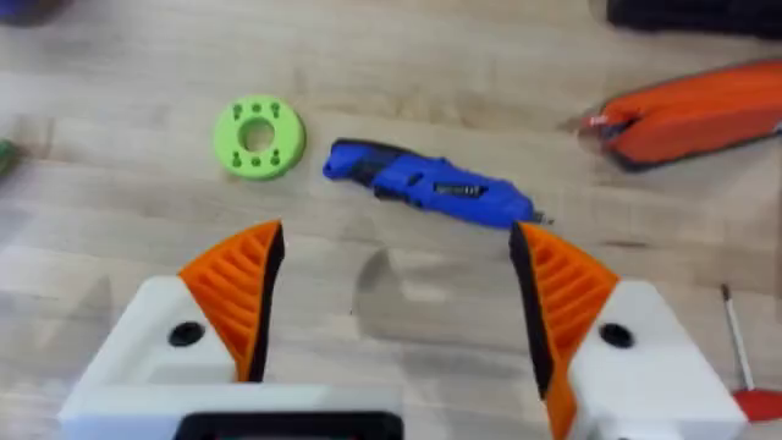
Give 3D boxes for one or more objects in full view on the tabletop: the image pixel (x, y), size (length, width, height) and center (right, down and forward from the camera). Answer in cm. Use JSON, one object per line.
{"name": "green object", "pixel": [287, 146], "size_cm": [8.9, 8.5, 2.1], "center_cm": [-13.1, -8.2, 45.7]}

